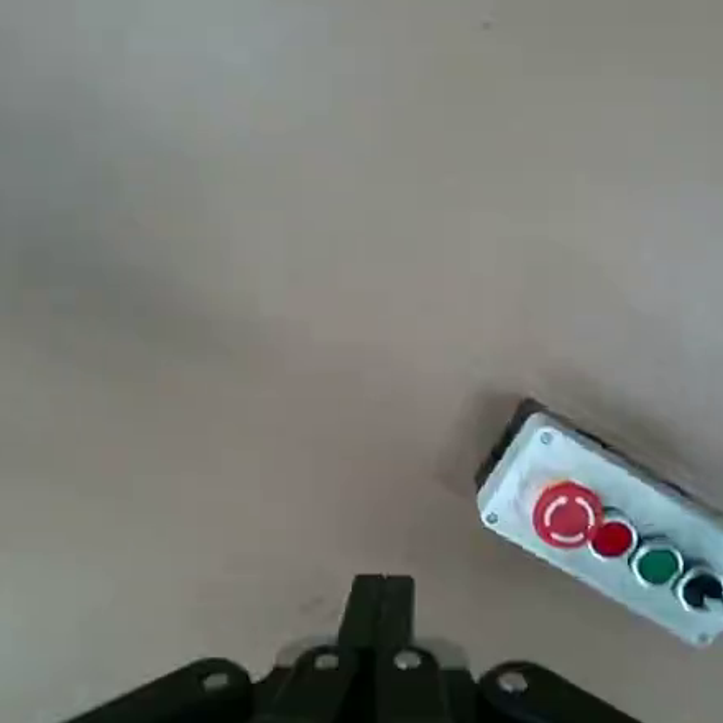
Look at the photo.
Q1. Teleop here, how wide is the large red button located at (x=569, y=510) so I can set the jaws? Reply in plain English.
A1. The span of the large red button located at (x=569, y=510) from edge to edge is 1.3 inches.

